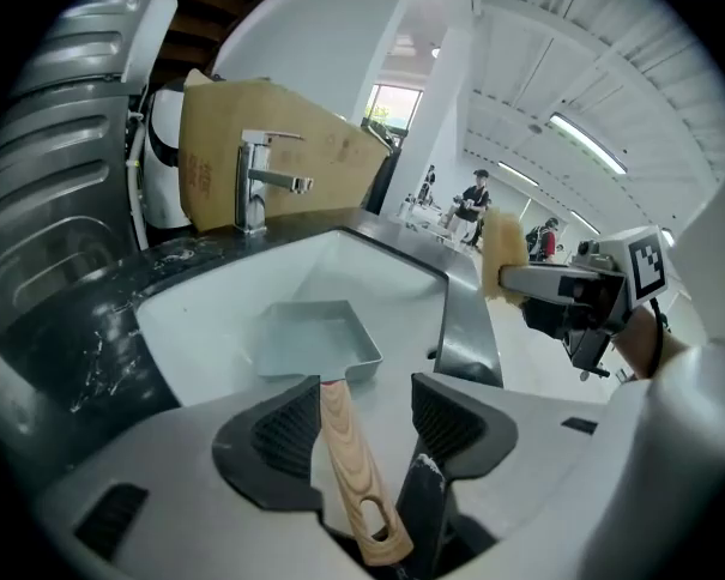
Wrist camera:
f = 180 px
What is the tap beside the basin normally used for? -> It is normally used to supply and control a flow of water.
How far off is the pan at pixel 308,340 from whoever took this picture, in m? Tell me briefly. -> About 0.310 m from the camera.
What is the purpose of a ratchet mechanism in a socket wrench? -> It allows the wrench to turn a fastener in one direction while moving freely in the other, so the tool need not be repositioned after each stroke.
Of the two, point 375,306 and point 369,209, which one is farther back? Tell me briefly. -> The more distant is point 369,209.
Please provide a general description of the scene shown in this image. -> A gripper with dark ridged fingers is positioned over a white sink set in a dark countertop, where a square pan with a handle is located. A tap and a large cardboard sheet or box stand behind the sink, and a second gripper device on the right holds a yellowish sponge-like item. Several people are visible in the background of a bright white room with ceiling lights.
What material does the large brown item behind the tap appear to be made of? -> Cardboard.
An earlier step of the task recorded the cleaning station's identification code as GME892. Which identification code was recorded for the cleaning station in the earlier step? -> The recorded identification code was GME892.
